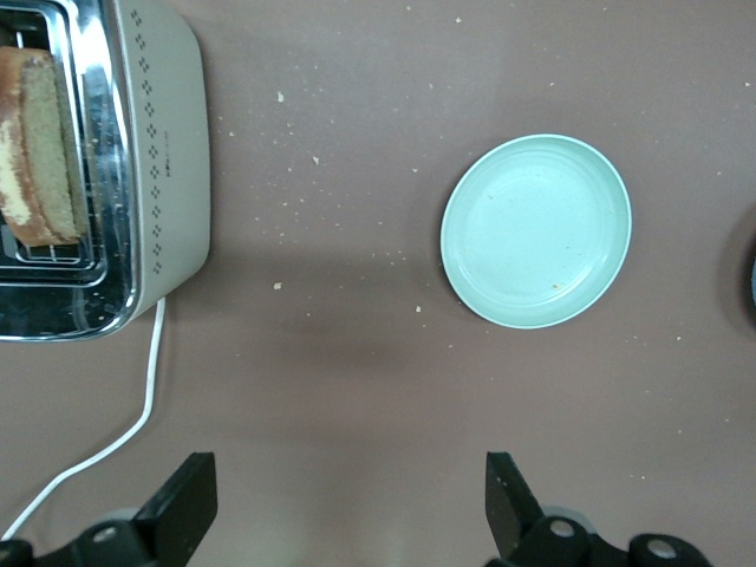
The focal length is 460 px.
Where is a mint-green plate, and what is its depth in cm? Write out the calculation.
Pixel: (536, 225)
Opposite edges: (536, 135), (536, 327)
Size in pixels = 327 - 135 = 192 px
Real size ≈ 20.0 cm
Depth = focal length · real size / size in pixels = 460 · 20.0 / 192 = 47.9 cm
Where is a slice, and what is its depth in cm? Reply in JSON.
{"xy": [36, 188], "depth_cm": 23.4}
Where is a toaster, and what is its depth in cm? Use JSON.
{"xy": [124, 53], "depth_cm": 26.1}
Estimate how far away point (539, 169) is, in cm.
46.2
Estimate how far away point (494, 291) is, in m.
0.493
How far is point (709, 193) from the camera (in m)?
0.487
